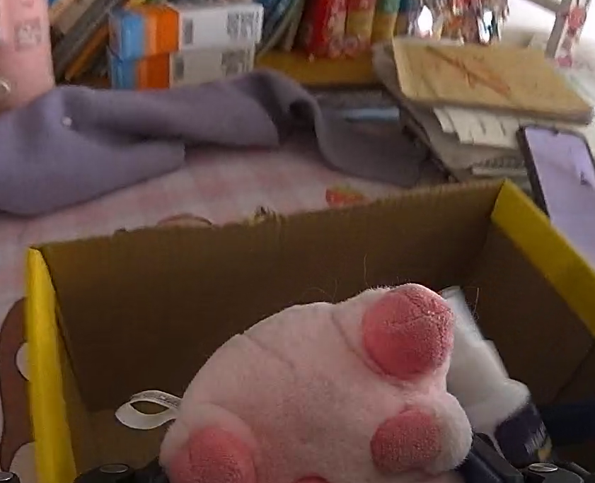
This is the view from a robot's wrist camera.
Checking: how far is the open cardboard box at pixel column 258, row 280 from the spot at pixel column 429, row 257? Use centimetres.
Straight-line distance, the open cardboard box at pixel column 258, row 280 to the spot at pixel column 429, row 257: 9.8 cm.
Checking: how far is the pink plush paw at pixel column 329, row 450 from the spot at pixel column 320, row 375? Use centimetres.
Straight-line distance, the pink plush paw at pixel column 329, row 450 to the spot at pixel column 320, row 375: 1.7 cm.
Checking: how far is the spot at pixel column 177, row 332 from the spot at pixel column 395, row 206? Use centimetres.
Straight-line distance, the spot at pixel column 177, row 332 to the spot at pixel column 395, row 206: 12.1 cm.
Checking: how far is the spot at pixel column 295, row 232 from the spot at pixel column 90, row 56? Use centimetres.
Straight-line distance, the spot at pixel column 295, row 232 to the spot at pixel column 90, row 56: 38.9 cm.
